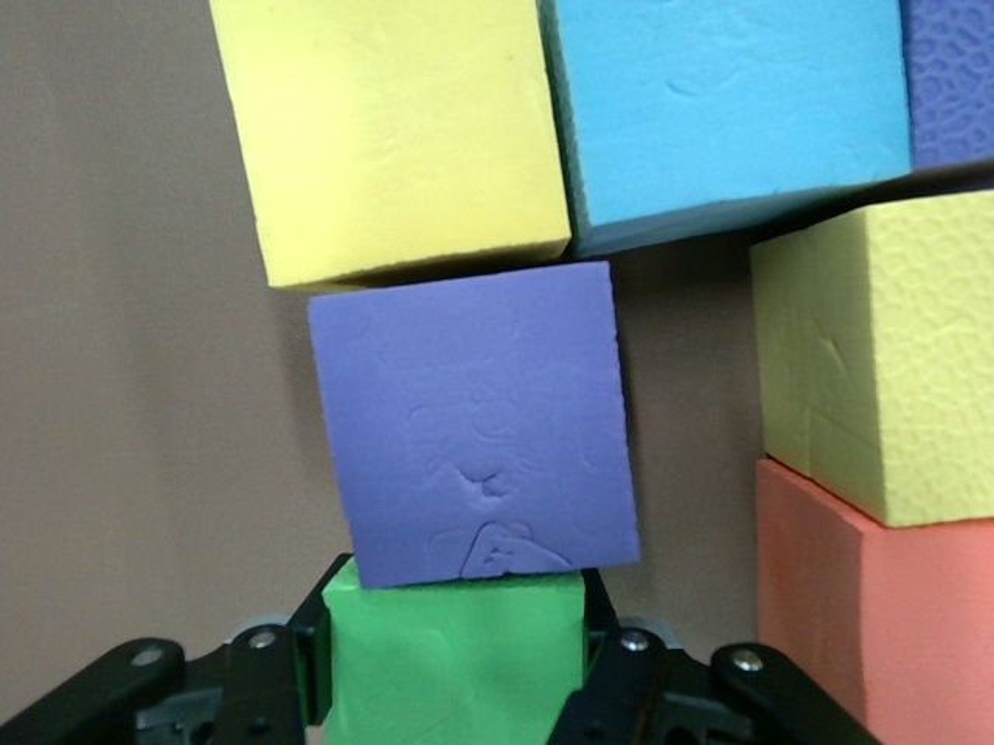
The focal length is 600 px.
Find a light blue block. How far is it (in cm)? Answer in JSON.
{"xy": [716, 115], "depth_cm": 11.2}
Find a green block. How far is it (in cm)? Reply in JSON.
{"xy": [474, 660], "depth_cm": 12.2}
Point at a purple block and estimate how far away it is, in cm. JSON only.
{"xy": [471, 391], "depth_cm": 11.9}
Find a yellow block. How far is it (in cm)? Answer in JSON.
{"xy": [395, 117], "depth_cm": 11.2}
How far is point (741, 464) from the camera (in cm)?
17.6
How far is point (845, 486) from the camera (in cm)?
12.9
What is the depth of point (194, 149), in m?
0.174
